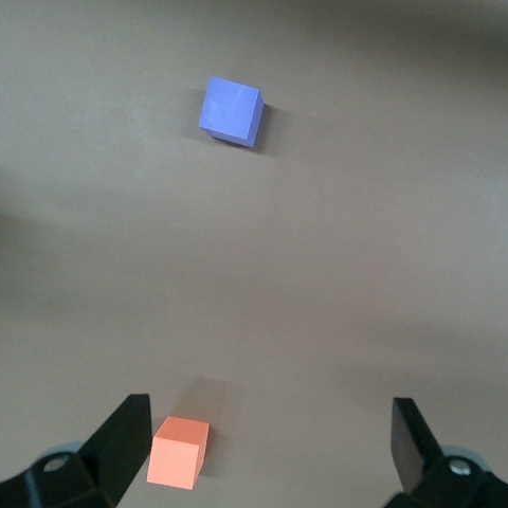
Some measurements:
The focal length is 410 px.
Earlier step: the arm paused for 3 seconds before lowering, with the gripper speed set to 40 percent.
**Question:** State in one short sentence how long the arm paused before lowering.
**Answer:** The arm paused for 3 seconds before lowering.

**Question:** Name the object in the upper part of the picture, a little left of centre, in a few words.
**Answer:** A blue block.

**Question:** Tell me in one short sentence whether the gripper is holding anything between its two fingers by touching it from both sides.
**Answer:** No, the gripper isn't gripping anything from both sides.

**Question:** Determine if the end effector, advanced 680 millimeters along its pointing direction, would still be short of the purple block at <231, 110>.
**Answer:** Nope.

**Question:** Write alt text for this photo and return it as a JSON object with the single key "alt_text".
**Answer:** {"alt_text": "View from a gripper with two black fingers over a plain grey surface, with a blue block and an orange block on it."}

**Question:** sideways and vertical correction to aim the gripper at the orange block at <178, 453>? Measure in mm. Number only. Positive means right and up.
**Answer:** [-146, -237]

